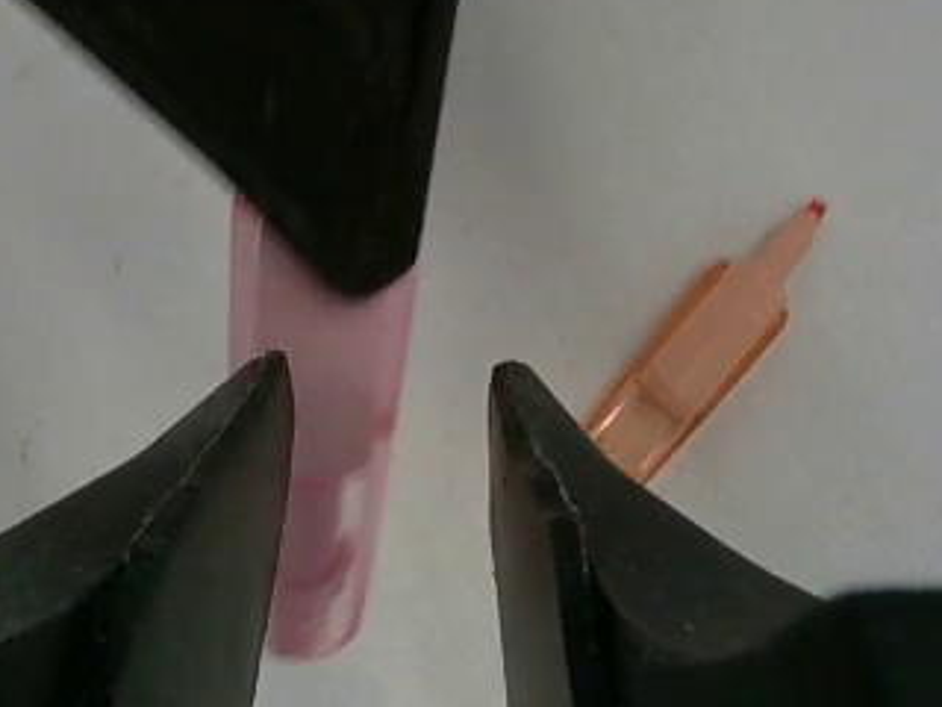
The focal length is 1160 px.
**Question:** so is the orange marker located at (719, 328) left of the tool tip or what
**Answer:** nope

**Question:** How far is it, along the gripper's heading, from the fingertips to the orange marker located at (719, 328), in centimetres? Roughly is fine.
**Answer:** 10 centimetres forward.

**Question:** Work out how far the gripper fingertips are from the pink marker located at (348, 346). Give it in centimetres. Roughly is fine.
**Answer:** I estimate 1 centimetre.

